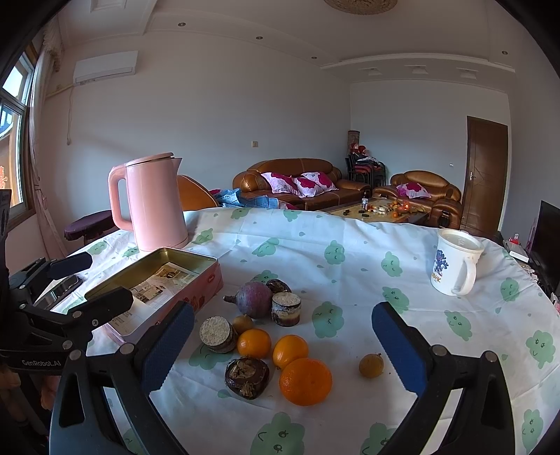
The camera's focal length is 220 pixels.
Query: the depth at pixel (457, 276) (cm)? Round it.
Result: That's 27 cm.
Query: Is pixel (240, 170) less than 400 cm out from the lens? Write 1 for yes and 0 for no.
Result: 1
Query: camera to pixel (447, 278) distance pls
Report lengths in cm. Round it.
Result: 28 cm from the camera.
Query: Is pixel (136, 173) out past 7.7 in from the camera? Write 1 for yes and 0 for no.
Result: 1
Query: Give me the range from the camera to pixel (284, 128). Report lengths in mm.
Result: Around 3110 mm.
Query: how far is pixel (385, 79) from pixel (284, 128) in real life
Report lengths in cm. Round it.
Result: Roughly 260 cm.
